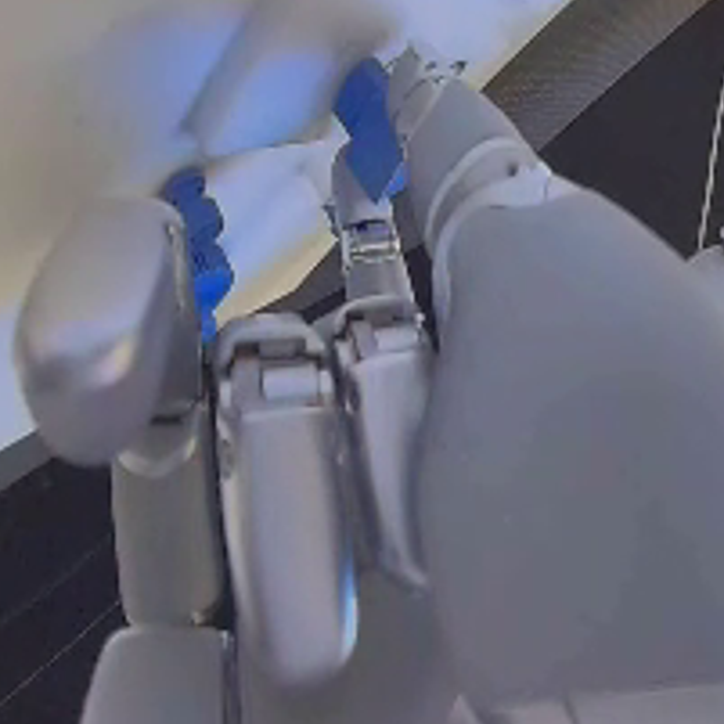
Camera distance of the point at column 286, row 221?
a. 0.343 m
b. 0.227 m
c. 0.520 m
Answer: b.
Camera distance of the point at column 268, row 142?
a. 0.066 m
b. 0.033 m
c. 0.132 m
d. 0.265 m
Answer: c.
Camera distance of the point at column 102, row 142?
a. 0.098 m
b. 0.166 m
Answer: a.
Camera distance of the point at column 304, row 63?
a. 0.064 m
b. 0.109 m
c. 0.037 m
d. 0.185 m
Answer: b.
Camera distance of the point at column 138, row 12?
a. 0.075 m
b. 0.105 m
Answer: a.
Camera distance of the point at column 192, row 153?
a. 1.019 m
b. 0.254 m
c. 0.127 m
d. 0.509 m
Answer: c.
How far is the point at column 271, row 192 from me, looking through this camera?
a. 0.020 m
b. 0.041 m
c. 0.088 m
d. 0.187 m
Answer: d.
